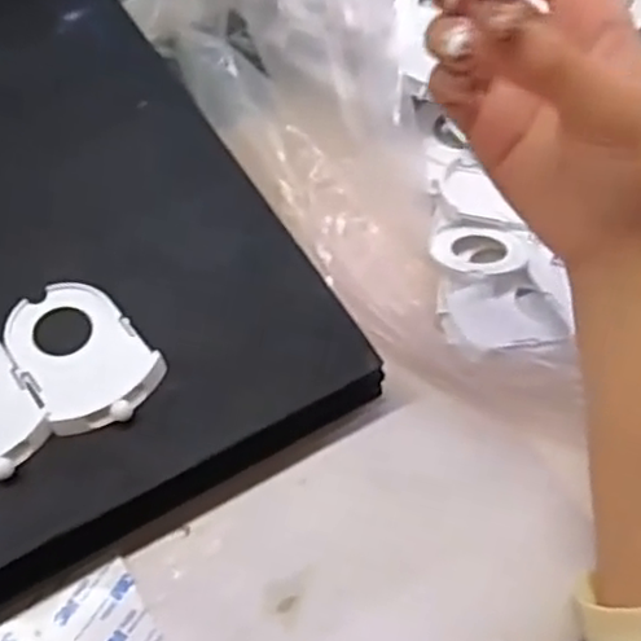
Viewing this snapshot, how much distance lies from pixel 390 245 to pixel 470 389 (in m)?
0.099

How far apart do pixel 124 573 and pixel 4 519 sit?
62mm

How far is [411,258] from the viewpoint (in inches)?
18.16

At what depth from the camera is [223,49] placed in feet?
1.661

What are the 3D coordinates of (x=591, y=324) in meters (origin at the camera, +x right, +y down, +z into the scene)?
(0.113, 0.003, 0.352)

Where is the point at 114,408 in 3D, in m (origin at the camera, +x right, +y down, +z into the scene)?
(-0.095, 0.040, 0.368)

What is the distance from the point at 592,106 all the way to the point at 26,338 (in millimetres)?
264

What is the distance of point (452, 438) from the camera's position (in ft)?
1.330

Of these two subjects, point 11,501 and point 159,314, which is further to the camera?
point 159,314

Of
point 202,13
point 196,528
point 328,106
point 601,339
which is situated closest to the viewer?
point 601,339

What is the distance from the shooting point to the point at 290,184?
466mm

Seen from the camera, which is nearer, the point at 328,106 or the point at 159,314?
the point at 159,314

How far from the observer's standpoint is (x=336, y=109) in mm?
488

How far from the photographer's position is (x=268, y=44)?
0.513 meters

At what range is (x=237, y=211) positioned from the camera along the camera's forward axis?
17.66 inches

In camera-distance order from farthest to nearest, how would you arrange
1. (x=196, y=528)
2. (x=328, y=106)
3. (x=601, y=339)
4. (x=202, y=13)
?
(x=202, y=13) > (x=328, y=106) > (x=196, y=528) > (x=601, y=339)

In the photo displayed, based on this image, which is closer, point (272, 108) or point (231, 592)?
point (231, 592)

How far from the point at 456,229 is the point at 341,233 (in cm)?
6.3

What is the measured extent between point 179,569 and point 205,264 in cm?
15.7

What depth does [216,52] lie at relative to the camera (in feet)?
1.658

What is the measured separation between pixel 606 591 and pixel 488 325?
141 millimetres

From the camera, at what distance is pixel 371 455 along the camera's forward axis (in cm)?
41.0

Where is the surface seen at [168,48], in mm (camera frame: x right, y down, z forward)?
(-96, -168, 540)
